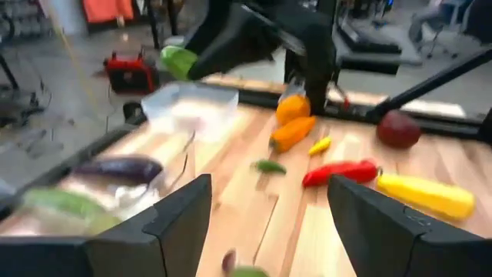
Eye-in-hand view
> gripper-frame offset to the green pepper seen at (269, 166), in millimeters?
The gripper should go 26 millimeters right, 137 millimeters down and 301 millimeters forward.
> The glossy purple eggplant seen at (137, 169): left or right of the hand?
The answer is left.
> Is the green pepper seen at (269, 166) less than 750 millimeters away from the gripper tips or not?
yes
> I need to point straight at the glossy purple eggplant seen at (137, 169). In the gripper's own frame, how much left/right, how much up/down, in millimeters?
It's 187 millimeters left and 122 millimeters down.
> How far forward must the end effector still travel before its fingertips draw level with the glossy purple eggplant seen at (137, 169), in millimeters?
Estimated 258 millimeters.
